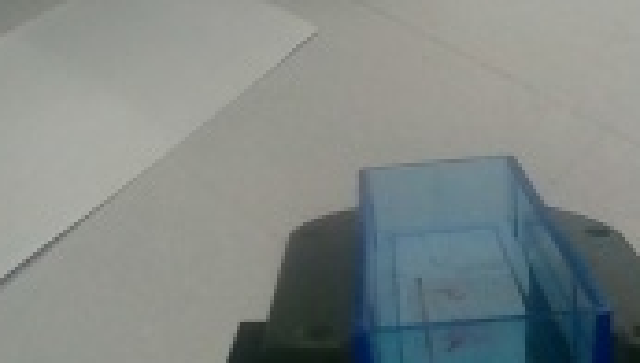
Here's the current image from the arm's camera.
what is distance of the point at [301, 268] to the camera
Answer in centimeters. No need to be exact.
I'd estimate 9 centimeters.

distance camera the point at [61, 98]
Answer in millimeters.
Depth: 294 millimeters.

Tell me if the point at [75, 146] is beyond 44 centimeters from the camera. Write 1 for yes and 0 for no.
0

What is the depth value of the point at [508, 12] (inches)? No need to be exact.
Roughly 11 inches.

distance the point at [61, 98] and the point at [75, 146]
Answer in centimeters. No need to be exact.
Around 3 centimeters.

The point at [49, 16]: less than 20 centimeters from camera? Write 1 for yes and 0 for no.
0

